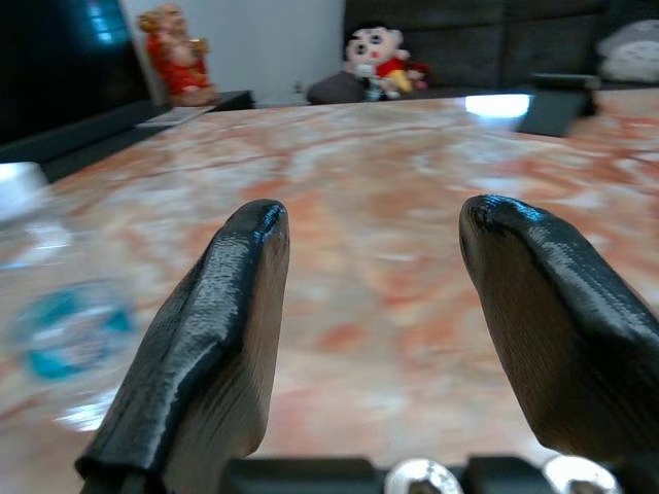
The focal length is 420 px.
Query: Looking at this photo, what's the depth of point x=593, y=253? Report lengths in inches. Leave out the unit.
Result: 2.6
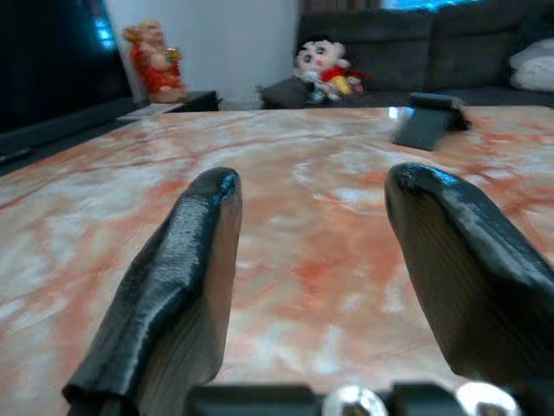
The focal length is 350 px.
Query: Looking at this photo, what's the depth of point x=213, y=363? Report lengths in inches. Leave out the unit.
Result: 2.8
